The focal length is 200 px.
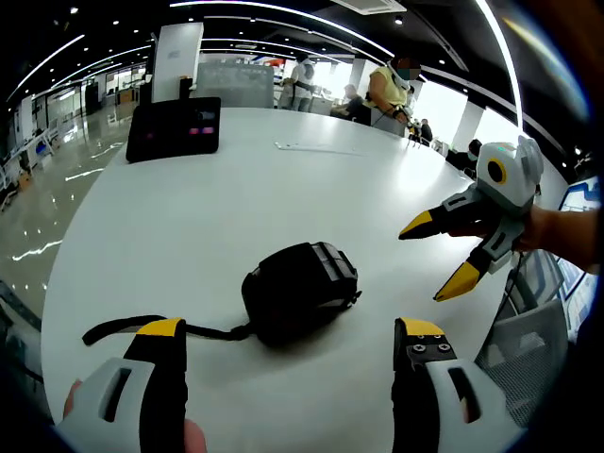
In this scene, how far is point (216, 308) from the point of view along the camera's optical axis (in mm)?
171

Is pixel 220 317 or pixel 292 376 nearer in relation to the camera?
pixel 292 376

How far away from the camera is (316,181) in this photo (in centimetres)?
39.4

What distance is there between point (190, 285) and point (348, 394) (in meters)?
0.19

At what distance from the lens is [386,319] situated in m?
0.20

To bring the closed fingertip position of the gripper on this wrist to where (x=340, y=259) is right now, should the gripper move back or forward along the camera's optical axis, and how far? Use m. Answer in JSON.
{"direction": "forward", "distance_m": 0.022}

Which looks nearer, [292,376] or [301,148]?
[292,376]

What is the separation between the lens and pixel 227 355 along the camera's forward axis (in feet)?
0.46

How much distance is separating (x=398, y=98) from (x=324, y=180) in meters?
1.43

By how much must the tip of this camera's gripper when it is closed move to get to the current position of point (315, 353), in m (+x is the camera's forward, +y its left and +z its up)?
(0.042, -0.013, -0.055)

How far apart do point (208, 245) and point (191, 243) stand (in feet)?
0.07

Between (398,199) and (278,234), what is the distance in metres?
0.32

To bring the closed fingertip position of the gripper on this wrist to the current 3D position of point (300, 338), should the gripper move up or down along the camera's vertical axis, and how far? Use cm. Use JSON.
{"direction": "down", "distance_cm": 4.3}

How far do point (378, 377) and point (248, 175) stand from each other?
37.2cm

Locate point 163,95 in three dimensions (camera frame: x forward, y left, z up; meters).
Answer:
(3.135, 3.164, 3.172)

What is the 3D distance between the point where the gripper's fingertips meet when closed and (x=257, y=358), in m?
0.07

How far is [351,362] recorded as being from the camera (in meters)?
0.15

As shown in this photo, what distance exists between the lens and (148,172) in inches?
12.41

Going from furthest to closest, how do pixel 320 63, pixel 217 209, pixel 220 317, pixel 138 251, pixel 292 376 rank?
pixel 320 63 > pixel 217 209 > pixel 138 251 > pixel 220 317 > pixel 292 376

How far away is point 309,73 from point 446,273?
9.928 feet

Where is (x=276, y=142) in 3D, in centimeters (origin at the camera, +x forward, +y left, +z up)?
(52.4, 5.9, 24.3)

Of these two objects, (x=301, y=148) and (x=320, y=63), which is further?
(x=320, y=63)

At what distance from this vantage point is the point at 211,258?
21.2cm

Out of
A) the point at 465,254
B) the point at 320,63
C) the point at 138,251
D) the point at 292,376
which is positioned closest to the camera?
the point at 292,376

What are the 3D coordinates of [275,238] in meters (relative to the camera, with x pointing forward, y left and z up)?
(0.256, 0.028, -0.011)

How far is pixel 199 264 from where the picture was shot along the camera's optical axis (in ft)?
0.66

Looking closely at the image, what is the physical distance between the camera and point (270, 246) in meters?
0.24
